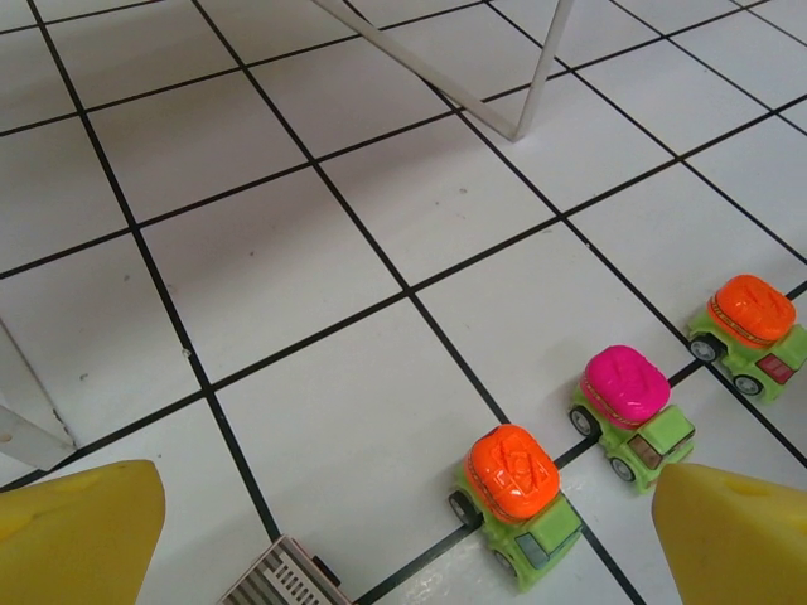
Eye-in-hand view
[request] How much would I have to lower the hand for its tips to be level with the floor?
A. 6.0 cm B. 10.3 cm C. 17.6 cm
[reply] B
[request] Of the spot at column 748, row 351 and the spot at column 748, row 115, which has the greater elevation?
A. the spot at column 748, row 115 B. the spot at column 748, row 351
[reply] B
